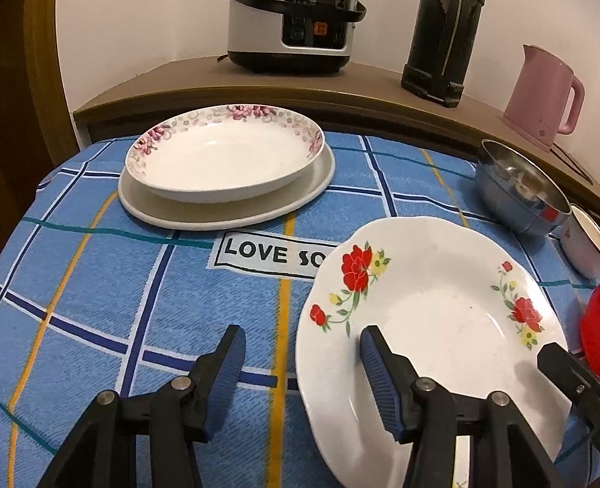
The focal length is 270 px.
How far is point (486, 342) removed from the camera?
128 millimetres

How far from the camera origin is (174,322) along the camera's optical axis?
0.417 ft

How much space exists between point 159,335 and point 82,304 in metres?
0.06

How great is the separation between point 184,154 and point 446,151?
0.34m

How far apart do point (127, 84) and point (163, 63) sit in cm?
22.7

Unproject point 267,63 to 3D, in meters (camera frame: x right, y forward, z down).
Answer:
(-0.047, 0.330, -0.268)

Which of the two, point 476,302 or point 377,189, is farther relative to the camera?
point 377,189

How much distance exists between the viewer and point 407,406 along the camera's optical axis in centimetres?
6.5

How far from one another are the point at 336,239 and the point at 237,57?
350 mm

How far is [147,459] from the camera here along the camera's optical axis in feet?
0.24

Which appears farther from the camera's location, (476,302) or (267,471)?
(476,302)

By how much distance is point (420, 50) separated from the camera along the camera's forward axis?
1.073 ft

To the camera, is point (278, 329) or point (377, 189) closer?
point (278, 329)

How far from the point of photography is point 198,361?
3.31 inches

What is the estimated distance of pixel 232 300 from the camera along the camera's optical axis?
0.14m

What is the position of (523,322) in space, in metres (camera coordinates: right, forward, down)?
(0.148, 0.126, 0.049)

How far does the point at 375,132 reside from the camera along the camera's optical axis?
0.33m
